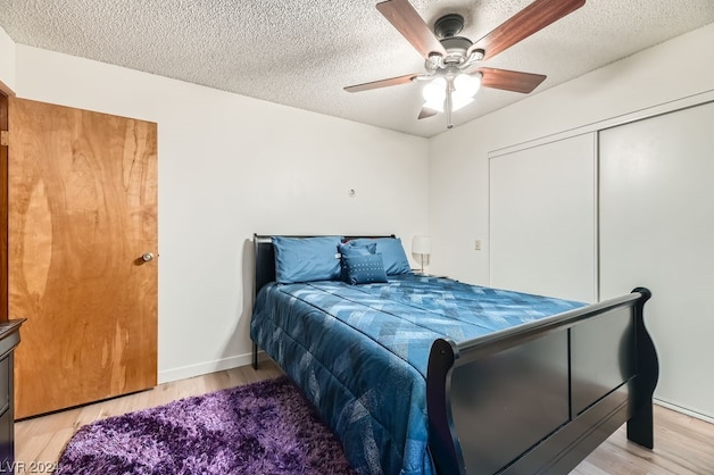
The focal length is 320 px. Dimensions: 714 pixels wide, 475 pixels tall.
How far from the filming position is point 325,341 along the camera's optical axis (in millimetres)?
1547

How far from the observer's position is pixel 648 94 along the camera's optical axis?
2181 millimetres

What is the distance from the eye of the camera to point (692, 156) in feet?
6.61

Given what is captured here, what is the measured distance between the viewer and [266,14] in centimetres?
183

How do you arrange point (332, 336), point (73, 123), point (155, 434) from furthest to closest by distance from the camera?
point (73, 123)
point (155, 434)
point (332, 336)

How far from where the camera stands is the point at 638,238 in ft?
7.38

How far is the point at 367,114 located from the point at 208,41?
1629 mm

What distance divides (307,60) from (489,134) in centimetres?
202

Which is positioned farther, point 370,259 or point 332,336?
point 370,259

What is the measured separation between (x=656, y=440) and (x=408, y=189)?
2.97 metres

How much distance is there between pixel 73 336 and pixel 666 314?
3991mm

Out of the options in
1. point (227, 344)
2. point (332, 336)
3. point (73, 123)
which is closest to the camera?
point (332, 336)

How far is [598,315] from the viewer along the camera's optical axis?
144 cm

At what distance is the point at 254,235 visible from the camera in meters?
2.89

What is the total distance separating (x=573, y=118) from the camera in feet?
8.55

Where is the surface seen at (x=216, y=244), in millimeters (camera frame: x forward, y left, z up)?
(2739, 1214, -66)

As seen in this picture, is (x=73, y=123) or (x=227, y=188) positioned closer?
(x=73, y=123)

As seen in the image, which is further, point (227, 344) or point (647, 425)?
point (227, 344)

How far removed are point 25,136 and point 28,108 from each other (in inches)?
7.2

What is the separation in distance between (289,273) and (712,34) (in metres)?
3.23

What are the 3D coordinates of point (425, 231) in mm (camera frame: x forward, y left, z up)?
(4064, -887, 78)

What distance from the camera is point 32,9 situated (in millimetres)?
1789

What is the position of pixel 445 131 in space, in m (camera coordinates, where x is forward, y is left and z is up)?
(3.85, -1.07, 1.29)
